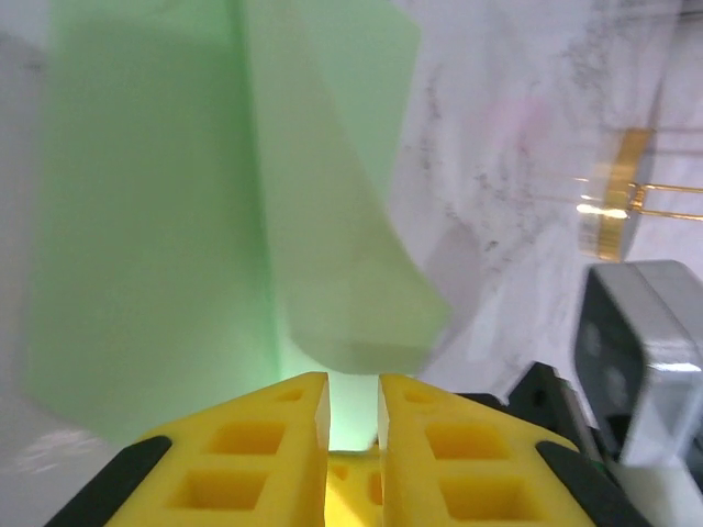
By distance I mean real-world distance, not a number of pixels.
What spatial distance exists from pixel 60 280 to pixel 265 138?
53mm

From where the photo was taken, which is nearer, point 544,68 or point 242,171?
point 242,171

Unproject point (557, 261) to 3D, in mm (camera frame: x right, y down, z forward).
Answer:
(172, 0, 355)

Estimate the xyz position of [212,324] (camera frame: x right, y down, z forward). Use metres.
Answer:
(-0.034, 0.015, 0.106)

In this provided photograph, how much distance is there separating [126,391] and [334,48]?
0.326ft

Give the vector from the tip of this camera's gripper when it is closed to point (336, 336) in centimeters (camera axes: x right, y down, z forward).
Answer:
(-0.5, -0.8, 3.2)

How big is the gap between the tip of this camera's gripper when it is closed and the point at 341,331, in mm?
34

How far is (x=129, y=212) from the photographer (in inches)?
3.34

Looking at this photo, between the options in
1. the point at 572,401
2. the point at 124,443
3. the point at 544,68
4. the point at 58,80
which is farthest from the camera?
the point at 544,68

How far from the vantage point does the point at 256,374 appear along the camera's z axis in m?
0.121

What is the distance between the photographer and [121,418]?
9.3 cm

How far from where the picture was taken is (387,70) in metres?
0.135

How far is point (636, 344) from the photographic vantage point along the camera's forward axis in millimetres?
97

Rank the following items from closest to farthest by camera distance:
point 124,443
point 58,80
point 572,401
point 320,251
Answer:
1. point 58,80
2. point 124,443
3. point 320,251
4. point 572,401

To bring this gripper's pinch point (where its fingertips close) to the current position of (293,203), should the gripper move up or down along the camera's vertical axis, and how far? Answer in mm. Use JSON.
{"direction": "up", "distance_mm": 45}

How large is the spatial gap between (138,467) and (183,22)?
0.080 meters

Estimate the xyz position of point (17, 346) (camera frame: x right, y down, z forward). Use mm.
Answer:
(-59, 15, 75)

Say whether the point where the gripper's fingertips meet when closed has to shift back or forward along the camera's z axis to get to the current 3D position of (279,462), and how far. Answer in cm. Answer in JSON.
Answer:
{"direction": "back", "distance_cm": 3.7}

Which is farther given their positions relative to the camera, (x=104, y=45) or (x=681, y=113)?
(x=681, y=113)

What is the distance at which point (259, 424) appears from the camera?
69mm

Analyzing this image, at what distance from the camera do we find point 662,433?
0.099 m

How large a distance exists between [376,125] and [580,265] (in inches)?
14.74

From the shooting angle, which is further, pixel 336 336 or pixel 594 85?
pixel 594 85

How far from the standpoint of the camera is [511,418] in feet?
0.228

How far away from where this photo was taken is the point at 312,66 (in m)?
0.111

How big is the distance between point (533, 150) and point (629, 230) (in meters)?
0.315

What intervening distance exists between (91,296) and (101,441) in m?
0.033
